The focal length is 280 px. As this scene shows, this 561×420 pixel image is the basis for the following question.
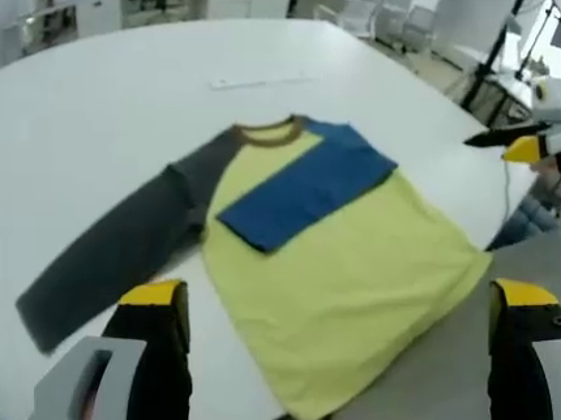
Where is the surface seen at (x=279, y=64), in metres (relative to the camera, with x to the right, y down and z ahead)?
(-0.015, -0.394, 0.687)

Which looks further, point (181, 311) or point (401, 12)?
point (401, 12)

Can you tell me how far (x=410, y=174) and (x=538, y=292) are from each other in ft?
1.42

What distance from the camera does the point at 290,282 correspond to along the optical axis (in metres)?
0.31

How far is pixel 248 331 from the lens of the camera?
270 mm

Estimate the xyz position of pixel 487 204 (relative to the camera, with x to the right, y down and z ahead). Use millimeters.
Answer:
(404, 2, 439)

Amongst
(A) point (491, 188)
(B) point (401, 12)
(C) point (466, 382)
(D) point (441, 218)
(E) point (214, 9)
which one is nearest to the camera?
(C) point (466, 382)

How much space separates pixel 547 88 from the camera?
0.20 m

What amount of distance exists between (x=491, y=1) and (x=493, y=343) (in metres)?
5.34

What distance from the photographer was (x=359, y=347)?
0.878 ft

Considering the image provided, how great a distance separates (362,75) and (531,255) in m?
0.68

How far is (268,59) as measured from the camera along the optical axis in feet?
2.30

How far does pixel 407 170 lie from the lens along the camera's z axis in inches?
18.52

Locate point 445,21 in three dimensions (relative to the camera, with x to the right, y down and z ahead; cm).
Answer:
(285.7, -336.7, 346.2)

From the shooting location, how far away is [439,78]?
3066 millimetres

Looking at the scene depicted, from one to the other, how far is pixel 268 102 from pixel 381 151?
0.26 m

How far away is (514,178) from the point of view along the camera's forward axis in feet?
1.68

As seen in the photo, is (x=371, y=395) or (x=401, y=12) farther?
(x=401, y=12)

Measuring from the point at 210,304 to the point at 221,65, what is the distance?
59.1cm

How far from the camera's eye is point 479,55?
68.29 inches

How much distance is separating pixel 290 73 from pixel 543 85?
0.59 m

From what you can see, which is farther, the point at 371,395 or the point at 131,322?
the point at 371,395

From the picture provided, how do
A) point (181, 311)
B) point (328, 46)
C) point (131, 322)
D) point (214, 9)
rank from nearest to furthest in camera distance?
point (131, 322) < point (181, 311) < point (328, 46) < point (214, 9)
